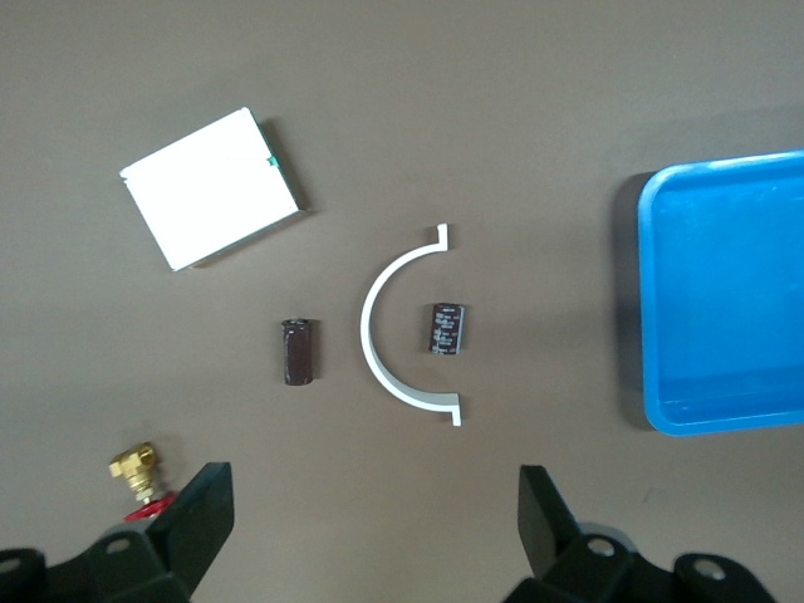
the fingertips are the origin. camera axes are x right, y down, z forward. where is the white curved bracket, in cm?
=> (4.7, 3.4, 32.4)
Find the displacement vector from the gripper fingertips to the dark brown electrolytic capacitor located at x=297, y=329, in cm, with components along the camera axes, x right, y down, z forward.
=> (-9.5, -4.0, 30.7)
